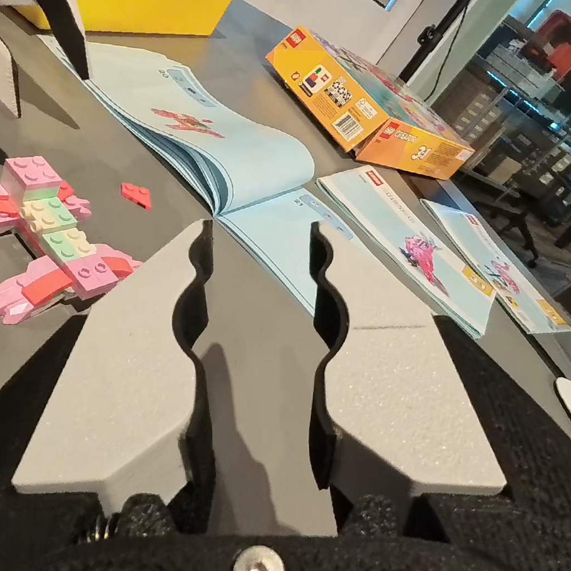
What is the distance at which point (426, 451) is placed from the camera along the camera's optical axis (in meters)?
0.070

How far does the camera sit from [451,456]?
0.069 metres

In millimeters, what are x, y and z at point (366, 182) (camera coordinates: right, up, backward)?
(84, 111, -471)

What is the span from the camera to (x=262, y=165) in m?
0.311

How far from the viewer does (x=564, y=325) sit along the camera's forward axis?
1.768 feet

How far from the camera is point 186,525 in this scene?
0.155 m

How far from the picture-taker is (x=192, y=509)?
6.28 inches

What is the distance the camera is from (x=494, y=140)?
12.614 ft

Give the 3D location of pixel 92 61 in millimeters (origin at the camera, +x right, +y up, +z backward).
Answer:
(-148, 172, -324)

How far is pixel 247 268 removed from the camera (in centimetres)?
26.9

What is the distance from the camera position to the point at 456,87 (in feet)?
11.858

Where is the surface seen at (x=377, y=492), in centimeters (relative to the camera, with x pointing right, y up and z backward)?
(1.3, -3.1, -6.9)
